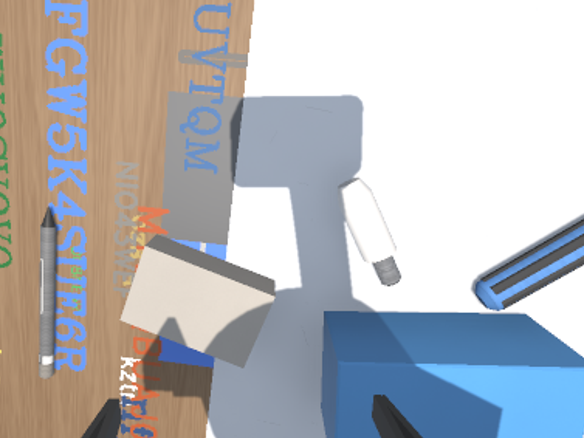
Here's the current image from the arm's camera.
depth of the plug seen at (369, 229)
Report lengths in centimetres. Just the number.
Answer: 18.9
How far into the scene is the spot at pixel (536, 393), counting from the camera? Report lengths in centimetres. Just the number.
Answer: 17.1
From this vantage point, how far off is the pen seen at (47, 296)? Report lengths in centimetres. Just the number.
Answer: 19.6
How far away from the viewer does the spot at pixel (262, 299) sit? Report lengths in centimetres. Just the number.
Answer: 18.7
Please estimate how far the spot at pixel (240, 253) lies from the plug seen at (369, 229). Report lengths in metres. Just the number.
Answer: 0.057
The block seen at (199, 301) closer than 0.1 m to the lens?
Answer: no
